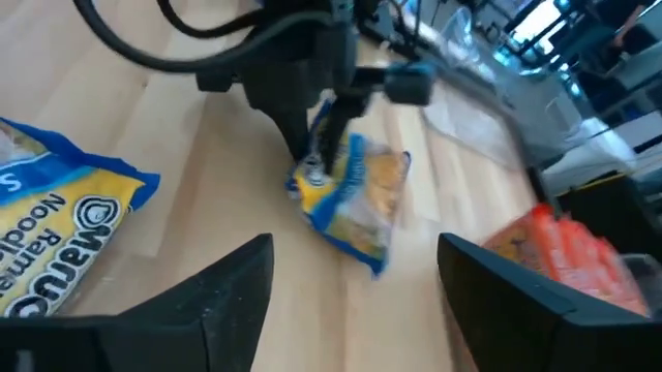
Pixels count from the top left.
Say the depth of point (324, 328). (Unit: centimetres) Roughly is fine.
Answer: ~24 centimetres
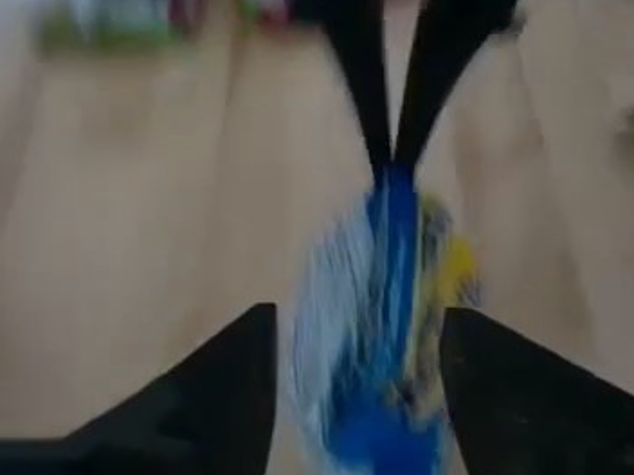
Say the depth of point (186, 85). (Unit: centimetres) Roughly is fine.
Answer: ~37 centimetres
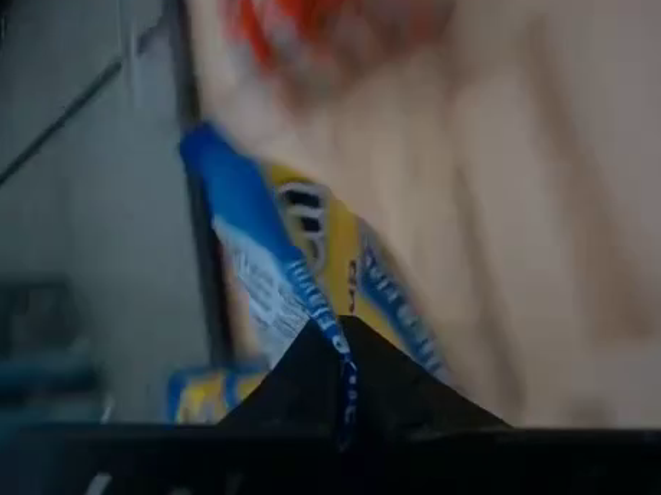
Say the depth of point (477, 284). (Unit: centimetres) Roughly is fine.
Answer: ~31 centimetres
